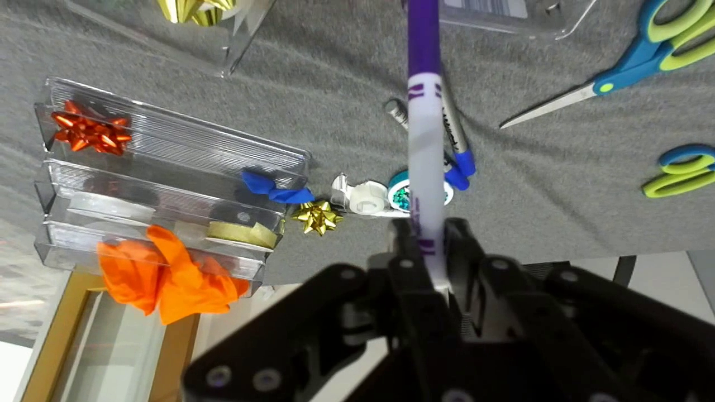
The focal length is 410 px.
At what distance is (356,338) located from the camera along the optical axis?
4.78 inches

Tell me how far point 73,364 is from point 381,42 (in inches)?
95.76

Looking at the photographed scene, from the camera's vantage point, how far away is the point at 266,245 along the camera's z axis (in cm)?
48.5

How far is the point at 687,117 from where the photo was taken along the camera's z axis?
0.40 m

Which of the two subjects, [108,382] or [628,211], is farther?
[108,382]

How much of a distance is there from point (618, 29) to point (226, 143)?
1.209ft

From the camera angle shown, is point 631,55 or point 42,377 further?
point 42,377

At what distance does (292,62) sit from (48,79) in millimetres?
226

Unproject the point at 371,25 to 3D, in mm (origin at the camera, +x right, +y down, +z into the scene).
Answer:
(12, -140, 322)

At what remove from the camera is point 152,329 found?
208.7cm

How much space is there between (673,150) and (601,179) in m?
0.07

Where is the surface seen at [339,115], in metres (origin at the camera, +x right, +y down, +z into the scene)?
(-0.017, -0.087, 0.408)

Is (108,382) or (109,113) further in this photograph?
(108,382)

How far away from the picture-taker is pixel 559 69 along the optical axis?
1.161 ft

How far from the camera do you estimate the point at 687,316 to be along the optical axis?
4.05 inches

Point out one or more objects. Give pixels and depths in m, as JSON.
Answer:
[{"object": "shiny gold bow", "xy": [317, 216], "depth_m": 0.541}, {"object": "purple cap", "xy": [424, 41], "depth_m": 0.166}]

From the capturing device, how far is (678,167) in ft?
1.51

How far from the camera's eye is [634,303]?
10.7 cm
